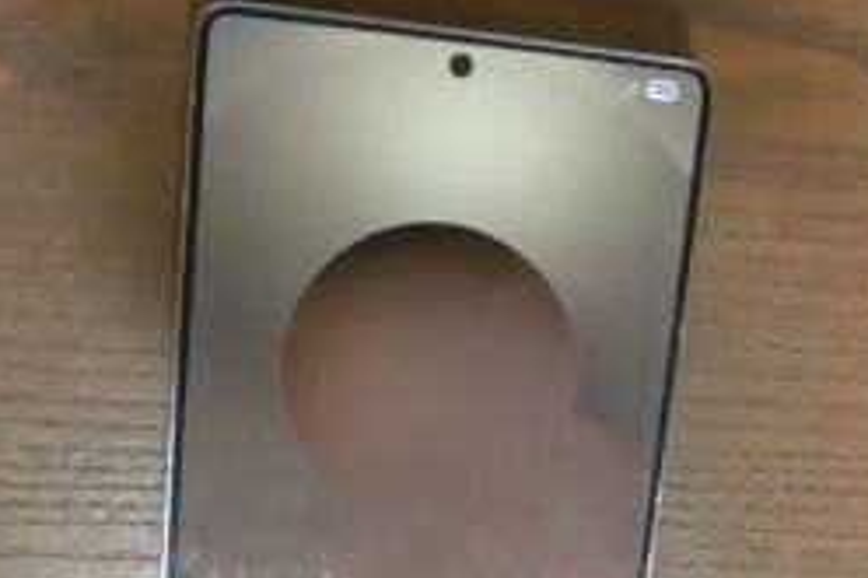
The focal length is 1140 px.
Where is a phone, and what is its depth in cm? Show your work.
Location: (439, 173)
Opposite edges: (168, 497), (653, 532)
Size in pixels = sqrt((653 - 168)^2 + (532 - 497)^2) = 486 px
True size ≈ 7.7 cm
Distance = focal length * true size / size in pixels = 1140 * 7.7 / 486 = 18.1 cm
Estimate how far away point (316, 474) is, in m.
0.179
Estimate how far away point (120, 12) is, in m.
0.170
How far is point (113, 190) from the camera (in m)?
0.175
